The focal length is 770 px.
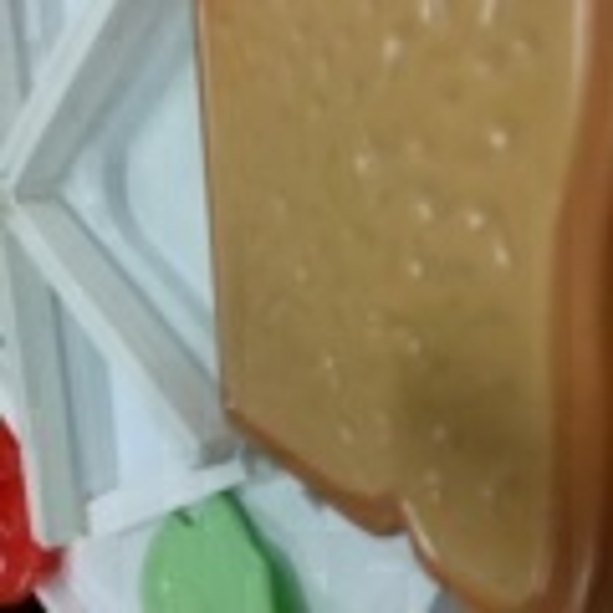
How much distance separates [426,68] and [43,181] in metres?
0.121

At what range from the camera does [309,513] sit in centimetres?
14.7

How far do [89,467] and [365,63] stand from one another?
0.491ft

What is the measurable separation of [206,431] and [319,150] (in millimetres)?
61

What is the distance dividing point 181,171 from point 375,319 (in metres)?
0.079

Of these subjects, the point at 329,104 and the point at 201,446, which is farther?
the point at 201,446

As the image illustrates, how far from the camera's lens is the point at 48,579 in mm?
243

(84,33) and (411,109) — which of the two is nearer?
(411,109)

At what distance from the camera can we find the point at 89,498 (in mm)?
204

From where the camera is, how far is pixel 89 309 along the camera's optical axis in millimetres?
155

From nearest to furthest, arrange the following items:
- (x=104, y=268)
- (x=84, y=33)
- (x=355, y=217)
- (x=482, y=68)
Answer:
(x=482, y=68)
(x=355, y=217)
(x=84, y=33)
(x=104, y=268)

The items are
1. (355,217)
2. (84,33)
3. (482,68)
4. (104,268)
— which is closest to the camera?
(482,68)

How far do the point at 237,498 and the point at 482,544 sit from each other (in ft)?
0.294

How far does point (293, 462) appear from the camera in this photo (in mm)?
117

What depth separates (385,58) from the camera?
8.3 centimetres

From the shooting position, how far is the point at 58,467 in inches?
7.81

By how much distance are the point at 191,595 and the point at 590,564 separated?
4.82 inches

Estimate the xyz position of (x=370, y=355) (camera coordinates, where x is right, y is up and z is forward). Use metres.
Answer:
(0.005, -0.003, 0.094)

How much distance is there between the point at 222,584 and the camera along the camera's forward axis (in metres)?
0.164

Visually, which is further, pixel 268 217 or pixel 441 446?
pixel 268 217

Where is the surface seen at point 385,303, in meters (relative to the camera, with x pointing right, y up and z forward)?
(0.006, 0.003, 0.090)

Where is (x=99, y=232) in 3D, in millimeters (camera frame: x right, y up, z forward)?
(-51, 22, 170)

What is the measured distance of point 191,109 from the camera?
0.148m
